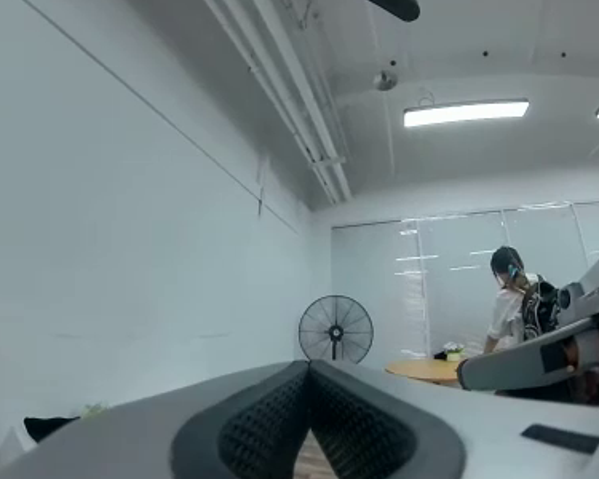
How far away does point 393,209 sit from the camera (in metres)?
2.844

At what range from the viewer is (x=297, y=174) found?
9.647 feet

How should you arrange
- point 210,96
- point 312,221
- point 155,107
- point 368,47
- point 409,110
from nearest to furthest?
point 155,107, point 210,96, point 409,110, point 368,47, point 312,221

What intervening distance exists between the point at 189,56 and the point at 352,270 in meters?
2.552

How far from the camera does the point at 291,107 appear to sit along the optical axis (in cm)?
169.8

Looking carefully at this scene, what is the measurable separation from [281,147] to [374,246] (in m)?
1.565

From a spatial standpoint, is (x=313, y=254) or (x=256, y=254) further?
(x=313, y=254)

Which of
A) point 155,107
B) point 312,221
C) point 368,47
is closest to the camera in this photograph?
point 155,107

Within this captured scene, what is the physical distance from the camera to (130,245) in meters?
0.907

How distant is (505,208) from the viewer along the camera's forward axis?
2.366 m

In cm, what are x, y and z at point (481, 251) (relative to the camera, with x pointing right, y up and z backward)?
(206.6, -12.6, -234.2)

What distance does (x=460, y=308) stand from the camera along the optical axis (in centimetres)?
225.2

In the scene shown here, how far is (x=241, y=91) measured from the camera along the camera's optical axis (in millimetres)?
1876

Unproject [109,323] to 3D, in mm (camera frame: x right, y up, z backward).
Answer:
(-741, -322, -769)

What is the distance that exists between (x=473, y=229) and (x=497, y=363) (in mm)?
2998

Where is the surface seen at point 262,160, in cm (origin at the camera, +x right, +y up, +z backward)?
(-33.5, 72.1, -212.4)

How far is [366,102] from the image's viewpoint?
2599 millimetres

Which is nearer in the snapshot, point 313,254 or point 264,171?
point 264,171

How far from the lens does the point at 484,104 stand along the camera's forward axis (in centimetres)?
153.8

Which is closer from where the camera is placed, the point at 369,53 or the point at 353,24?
the point at 353,24

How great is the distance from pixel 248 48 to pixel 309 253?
223.4 cm

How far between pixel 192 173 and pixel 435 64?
268.3 centimetres

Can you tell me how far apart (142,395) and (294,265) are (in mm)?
1860
